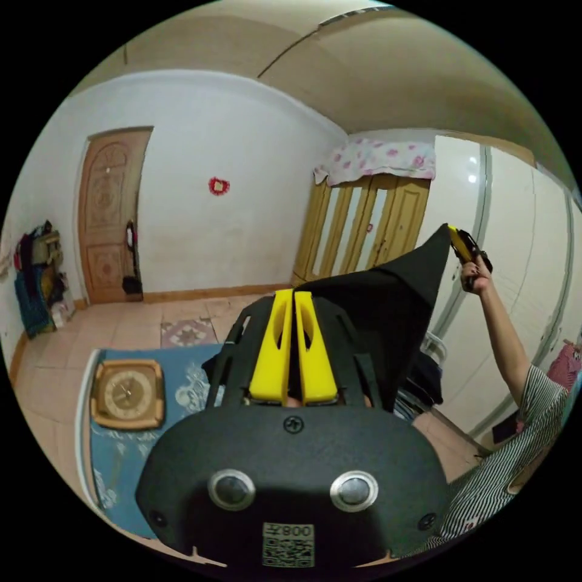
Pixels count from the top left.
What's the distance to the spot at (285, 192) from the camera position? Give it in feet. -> 10 feet
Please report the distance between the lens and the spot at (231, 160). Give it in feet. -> 7 feet
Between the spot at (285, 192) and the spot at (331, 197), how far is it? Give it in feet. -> 3 feet
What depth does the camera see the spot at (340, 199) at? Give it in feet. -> 9 feet
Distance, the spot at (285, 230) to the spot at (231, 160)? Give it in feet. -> 6 feet
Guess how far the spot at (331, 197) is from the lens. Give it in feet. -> 10 feet
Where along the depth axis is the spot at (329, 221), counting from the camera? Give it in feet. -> 10 feet
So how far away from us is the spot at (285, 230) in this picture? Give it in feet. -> 11 feet
